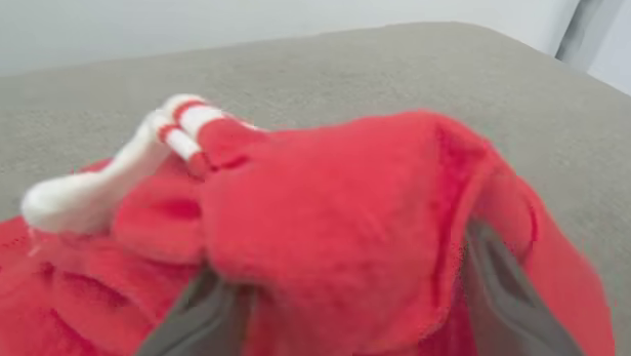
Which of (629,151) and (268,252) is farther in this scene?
(629,151)

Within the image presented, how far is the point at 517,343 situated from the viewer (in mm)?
71

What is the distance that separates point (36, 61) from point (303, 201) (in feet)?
1.679

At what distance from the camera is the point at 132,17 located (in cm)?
55.1

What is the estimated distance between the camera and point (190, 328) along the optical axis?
0.264 feet

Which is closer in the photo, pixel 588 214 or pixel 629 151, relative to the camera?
pixel 588 214

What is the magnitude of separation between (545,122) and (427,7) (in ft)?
1.576

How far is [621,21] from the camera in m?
0.853

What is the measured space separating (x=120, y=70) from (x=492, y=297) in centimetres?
30.6

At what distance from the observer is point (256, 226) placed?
97 mm

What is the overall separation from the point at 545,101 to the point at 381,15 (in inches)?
15.76

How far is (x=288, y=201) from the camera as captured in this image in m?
0.100

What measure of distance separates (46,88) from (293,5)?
0.406 metres

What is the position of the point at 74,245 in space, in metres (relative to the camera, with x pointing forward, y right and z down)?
(0.136, -0.062, 0.018)

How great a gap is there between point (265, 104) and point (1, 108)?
0.137 meters

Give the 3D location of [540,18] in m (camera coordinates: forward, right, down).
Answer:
(0.994, 0.459, -0.328)

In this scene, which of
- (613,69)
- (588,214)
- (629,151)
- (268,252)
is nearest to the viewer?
(268,252)

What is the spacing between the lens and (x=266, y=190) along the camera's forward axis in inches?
4.04

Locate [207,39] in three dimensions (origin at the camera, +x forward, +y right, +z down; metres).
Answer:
(0.612, -0.124, -0.160)

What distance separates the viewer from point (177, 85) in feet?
1.061

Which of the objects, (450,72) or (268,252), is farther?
(450,72)

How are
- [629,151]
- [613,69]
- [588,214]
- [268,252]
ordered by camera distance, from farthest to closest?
[613,69]
[629,151]
[588,214]
[268,252]

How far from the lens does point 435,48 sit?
445mm
